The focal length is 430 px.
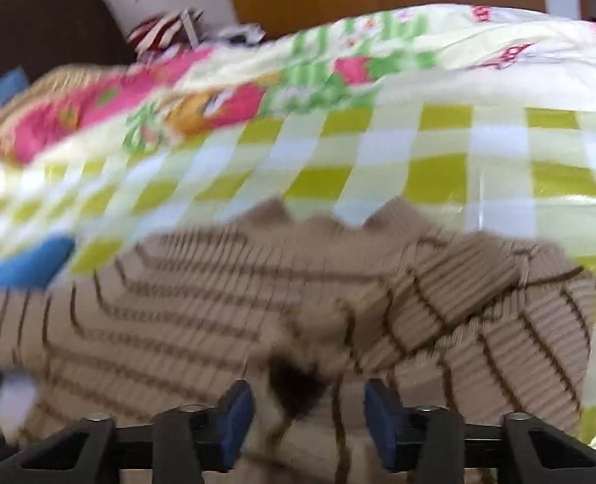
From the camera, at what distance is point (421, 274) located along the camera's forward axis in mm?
221

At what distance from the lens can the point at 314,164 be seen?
434 mm

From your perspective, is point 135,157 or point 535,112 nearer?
point 535,112

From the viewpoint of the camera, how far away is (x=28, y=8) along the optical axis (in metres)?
1.053

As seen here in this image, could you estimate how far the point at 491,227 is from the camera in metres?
0.289

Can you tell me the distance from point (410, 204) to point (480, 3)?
1896 mm

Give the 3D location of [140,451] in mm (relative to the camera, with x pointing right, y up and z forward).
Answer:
(-34, -43, 77)

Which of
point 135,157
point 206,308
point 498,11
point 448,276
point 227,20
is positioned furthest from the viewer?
point 227,20

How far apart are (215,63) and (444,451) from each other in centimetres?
111.7

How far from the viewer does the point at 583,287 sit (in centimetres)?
19.3

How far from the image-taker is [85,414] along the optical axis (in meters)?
0.250

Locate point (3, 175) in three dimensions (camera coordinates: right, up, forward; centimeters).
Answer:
(-59.2, 15.0, 70.6)

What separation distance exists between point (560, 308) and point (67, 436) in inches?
7.99

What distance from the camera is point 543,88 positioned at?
15.37 inches

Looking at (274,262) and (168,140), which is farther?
(168,140)

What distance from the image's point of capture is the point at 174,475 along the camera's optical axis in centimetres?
6.3

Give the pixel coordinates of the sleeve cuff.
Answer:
[308,378]

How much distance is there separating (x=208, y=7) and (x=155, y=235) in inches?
80.84
